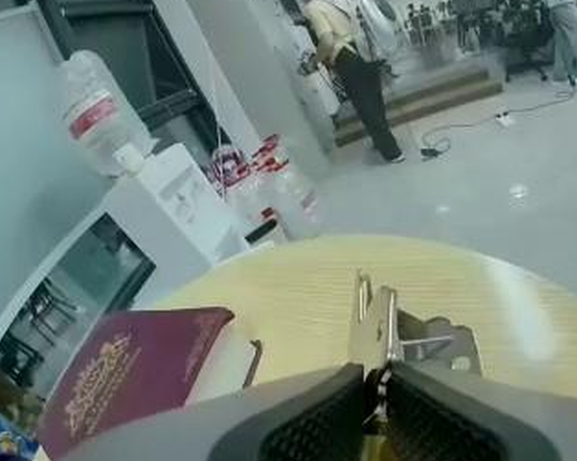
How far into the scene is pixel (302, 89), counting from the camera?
216.1 cm
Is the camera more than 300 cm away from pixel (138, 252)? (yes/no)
no
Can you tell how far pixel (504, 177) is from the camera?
115.5 cm
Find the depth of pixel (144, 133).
102.0 cm
